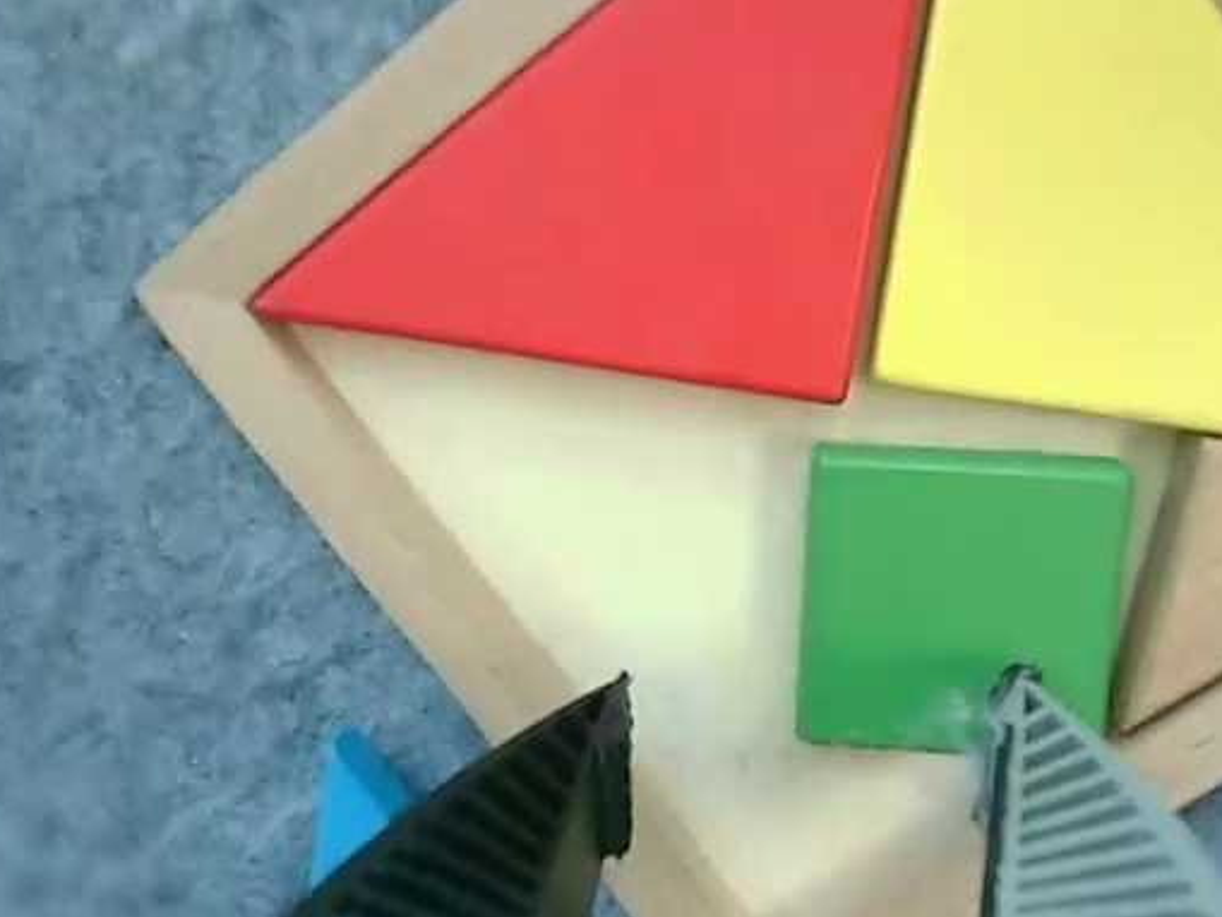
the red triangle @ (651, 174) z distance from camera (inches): 4.5
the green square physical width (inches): 1.4
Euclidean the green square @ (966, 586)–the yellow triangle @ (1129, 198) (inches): 1.7
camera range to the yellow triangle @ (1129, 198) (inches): 4.3
